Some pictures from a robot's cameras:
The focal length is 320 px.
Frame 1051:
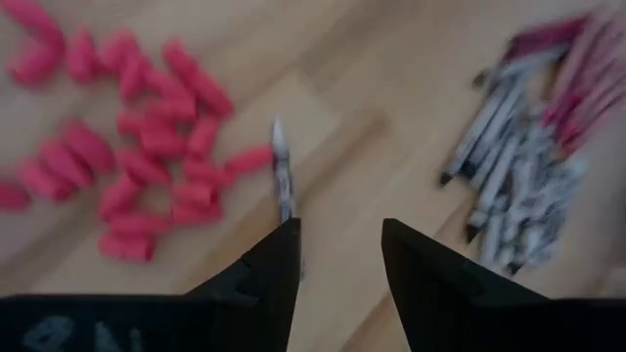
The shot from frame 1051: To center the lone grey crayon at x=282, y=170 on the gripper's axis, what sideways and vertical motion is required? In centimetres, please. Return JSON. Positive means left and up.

{"left_cm": 2.8, "up_cm": 0.1}

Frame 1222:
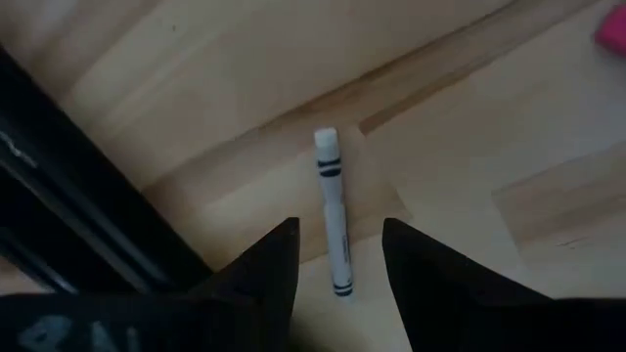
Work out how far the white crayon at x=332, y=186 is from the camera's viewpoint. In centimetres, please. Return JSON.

{"answer_cm": 12.5}

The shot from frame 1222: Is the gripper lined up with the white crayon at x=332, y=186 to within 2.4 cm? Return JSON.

{"answer": true}

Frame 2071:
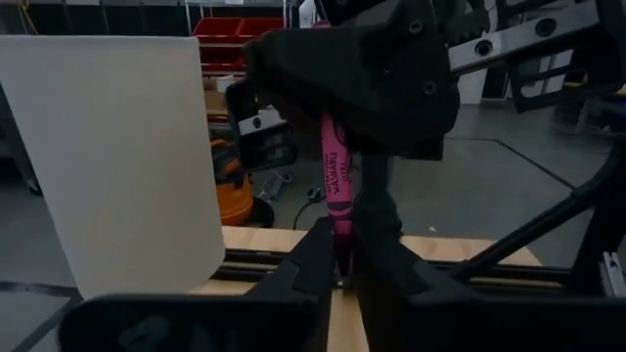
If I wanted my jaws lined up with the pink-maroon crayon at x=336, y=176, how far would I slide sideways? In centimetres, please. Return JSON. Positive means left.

{"left_cm": 0.3}

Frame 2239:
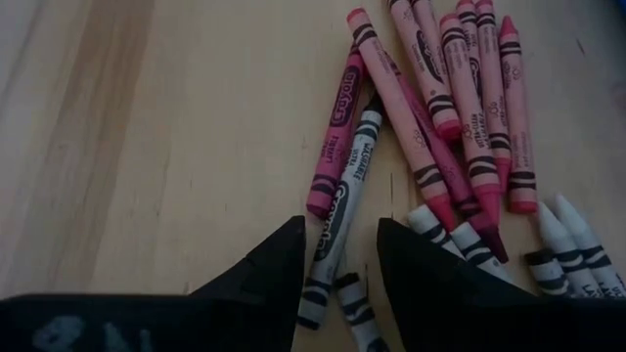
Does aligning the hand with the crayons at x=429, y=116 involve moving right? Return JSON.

{"answer": true}

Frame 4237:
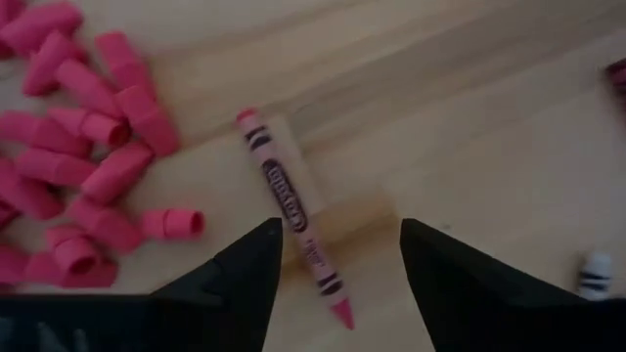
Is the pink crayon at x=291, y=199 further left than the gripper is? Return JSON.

{"answer": true}

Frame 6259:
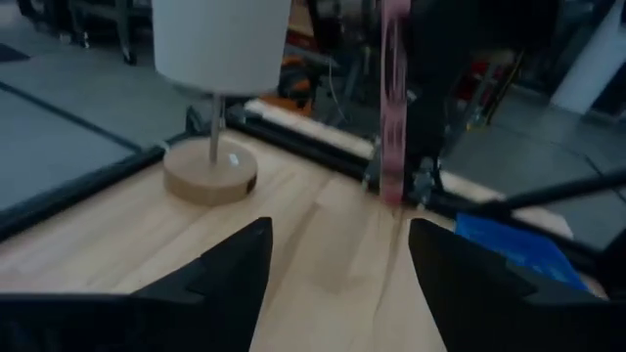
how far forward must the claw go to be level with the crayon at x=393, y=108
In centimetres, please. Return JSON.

{"answer_cm": 0.7}

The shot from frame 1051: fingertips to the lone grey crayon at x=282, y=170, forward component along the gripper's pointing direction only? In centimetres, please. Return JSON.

{"answer_cm": 6.6}

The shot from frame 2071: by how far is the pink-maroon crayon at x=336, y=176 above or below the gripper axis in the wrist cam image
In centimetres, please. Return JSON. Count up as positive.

{"up_cm": 2.0}

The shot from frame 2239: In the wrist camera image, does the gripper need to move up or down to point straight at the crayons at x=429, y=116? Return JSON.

{"answer": "up"}

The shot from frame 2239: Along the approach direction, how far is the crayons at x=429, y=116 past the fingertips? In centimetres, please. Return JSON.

{"answer_cm": 2.3}

